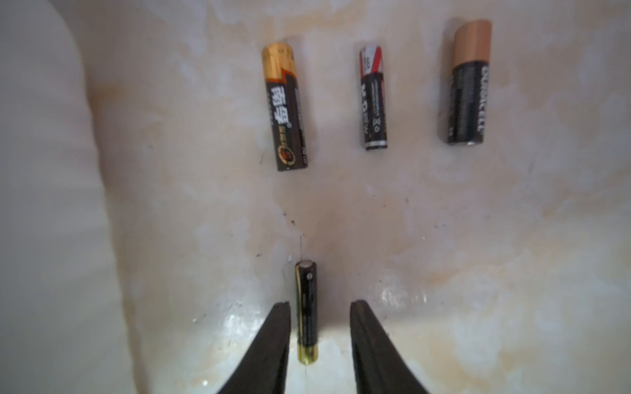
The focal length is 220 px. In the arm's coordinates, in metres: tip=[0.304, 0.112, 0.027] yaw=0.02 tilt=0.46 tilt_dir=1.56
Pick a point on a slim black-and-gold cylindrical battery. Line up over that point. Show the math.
Slim black-and-gold cylindrical battery: at (305, 267)
Going straight down, the gripper lands at: (318, 307)
Gap right in the image ≈ -0.006 m
Gap up in the image ≈ 0.019 m
Image right, in the arm's axes = (cos(yaw), sin(yaw)) = (cos(0.02), sin(0.02)) = (1.000, 0.020)
Image up, in the arm's axes = (-sin(yaw), cos(yaw)) = (-0.020, 1.000)
Move = gap right * image right + gap up * image up = -0.006 * (1.000, 0.020) + 0.019 * (-0.020, 1.000) = (-0.006, 0.019) m
Goal = tip + move = (0.304, 0.112) + (-0.006, 0.019) = (0.298, 0.131) m
Distance to move = sqrt((-0.006)^2 + 0.019^2) = 0.01992 m
Lined up before moving (within 0.02 m)? 0.01992 < 0.02, so yes
